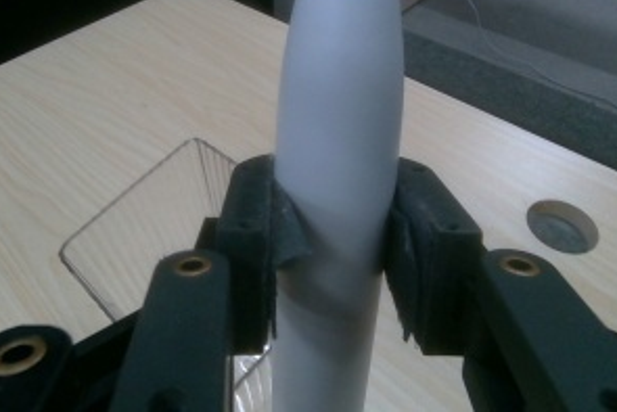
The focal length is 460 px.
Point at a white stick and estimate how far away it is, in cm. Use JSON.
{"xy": [344, 61], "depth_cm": 7.8}
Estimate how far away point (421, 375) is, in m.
0.27
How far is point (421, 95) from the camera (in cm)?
44.8
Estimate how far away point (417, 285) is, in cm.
7.7
